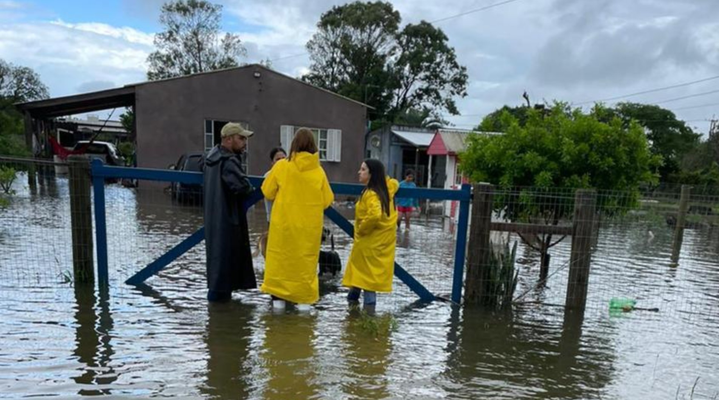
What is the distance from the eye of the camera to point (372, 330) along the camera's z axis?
4.71 meters

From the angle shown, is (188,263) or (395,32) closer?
(188,263)

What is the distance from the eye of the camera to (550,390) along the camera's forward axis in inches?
147

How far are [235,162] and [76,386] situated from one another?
2.47m

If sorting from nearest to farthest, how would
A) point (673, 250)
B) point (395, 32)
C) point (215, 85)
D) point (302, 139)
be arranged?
point (302, 139) < point (673, 250) < point (215, 85) < point (395, 32)

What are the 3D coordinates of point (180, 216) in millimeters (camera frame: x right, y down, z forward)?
(-2444, 230, 6512)

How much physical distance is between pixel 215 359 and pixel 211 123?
16818 millimetres

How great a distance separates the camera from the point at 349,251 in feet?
29.1

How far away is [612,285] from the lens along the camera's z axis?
23.0 feet

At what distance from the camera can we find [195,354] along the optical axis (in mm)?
3975

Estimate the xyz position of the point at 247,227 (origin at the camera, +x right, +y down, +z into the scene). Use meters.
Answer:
(-1.23, 0.30, 5.20)

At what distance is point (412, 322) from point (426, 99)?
4049 centimetres

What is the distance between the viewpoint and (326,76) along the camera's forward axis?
41.0 meters

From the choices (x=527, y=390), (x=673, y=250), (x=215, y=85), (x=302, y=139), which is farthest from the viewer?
(x=215, y=85)

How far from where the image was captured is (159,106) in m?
18.5

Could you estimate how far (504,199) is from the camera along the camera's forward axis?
6.51 m

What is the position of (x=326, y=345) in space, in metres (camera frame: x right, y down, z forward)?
(-0.30, 1.32, 4.30)

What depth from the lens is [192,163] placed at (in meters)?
11.3

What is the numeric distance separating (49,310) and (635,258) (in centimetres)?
869

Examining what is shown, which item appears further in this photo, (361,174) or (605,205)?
(605,205)

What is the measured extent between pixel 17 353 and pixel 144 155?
1603 cm

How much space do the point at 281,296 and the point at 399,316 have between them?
1.32 metres

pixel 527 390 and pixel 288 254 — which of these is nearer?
pixel 527 390
